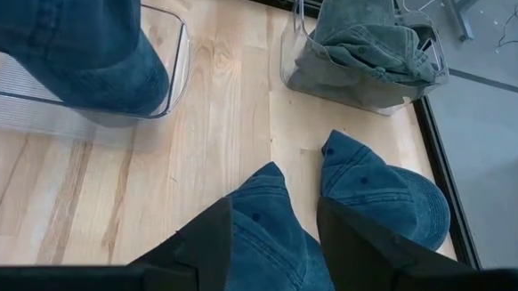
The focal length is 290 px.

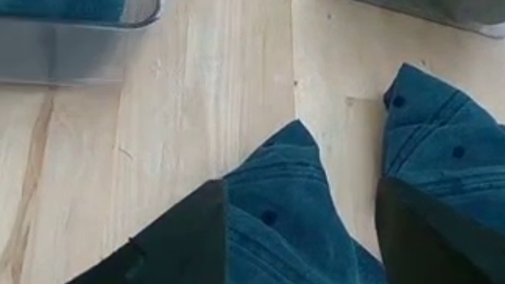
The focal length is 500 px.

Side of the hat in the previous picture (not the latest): right.
